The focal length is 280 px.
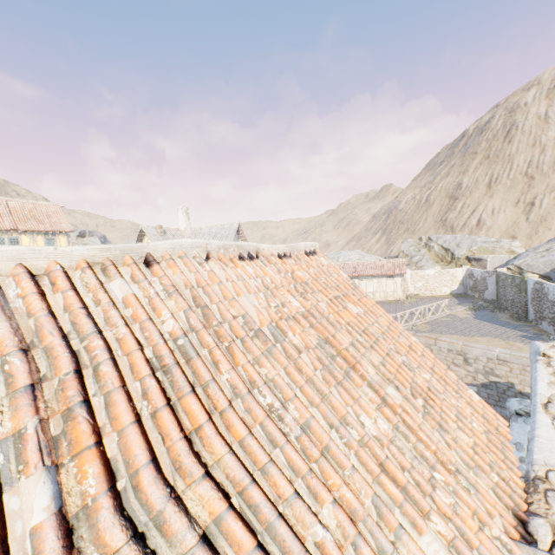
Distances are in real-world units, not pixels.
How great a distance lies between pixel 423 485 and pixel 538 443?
2860mm

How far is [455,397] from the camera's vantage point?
4.09 metres

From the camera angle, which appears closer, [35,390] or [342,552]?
[35,390]

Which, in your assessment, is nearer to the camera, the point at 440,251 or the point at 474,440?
the point at 474,440

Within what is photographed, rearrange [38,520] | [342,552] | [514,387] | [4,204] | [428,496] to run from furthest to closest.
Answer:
[4,204], [514,387], [428,496], [342,552], [38,520]

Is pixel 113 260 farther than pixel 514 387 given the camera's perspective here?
No

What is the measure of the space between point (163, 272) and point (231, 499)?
181 cm

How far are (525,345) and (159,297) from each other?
19.5 meters

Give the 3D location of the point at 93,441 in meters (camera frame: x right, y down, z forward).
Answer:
(-0.90, 0.80, 1.35)

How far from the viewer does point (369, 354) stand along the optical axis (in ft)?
11.6

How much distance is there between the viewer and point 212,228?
30.5 m

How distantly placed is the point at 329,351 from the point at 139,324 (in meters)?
1.98

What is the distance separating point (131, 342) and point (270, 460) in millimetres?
1182

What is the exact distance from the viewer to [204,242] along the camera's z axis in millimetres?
3227

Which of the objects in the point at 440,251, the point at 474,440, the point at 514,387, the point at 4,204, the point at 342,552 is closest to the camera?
the point at 342,552

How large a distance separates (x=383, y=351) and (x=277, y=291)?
1.78 meters

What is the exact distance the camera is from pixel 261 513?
5.03ft

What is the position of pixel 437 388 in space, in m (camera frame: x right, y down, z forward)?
(2.25, 1.56, 3.90)

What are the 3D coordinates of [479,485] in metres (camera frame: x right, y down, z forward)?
(2.04, 2.09, 2.79)

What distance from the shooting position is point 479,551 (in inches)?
84.8

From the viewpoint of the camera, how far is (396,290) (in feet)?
102

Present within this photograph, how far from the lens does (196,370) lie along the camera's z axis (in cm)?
200

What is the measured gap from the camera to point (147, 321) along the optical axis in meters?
2.06
